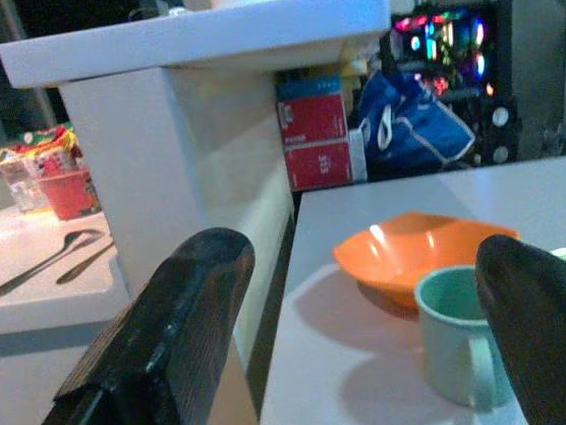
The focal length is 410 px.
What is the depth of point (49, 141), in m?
0.83
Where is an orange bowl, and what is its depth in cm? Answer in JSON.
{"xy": [423, 251], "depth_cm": 49.7}
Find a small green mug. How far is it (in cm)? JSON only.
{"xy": [458, 331], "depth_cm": 28.5}
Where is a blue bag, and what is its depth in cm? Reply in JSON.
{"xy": [412, 124], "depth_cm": 95.3}
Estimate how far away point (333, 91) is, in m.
0.89
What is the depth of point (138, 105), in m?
0.34
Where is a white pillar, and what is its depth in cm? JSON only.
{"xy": [173, 163], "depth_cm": 35.5}
